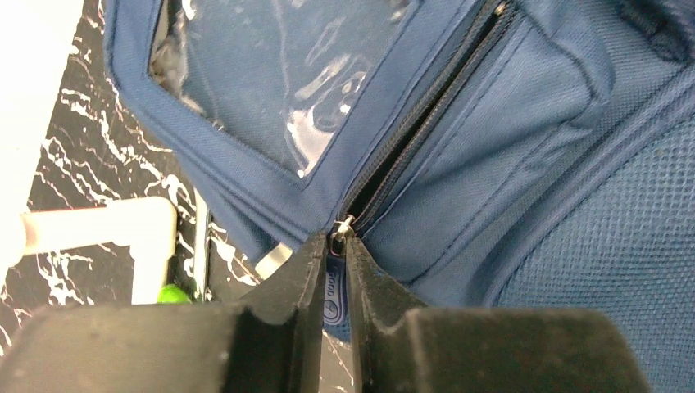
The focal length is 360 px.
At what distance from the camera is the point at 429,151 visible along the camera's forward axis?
0.387 ft

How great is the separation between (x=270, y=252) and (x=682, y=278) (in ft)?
0.558

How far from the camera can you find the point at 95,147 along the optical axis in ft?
1.109

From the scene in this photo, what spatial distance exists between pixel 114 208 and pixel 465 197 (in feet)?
0.806

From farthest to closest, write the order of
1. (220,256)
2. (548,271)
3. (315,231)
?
(220,256) > (315,231) > (548,271)

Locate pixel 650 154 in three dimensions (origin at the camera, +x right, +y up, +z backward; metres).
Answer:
(0.090, 0.013, -0.101)

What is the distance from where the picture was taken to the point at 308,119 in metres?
0.144

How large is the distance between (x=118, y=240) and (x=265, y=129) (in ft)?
0.605

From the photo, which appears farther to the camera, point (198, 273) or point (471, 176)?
point (198, 273)

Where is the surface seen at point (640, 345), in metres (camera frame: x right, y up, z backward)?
(0.100, -0.048, -0.116)

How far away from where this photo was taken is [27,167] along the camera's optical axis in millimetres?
375

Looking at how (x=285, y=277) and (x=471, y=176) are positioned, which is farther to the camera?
(x=471, y=176)

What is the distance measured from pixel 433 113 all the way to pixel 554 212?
5.0 cm

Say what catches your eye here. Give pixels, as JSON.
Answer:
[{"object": "clear pocket window", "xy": [279, 65]}]

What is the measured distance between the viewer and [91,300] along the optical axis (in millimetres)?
362

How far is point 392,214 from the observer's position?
0.132 metres

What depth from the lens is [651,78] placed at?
0.100 metres

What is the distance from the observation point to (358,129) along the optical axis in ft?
0.410
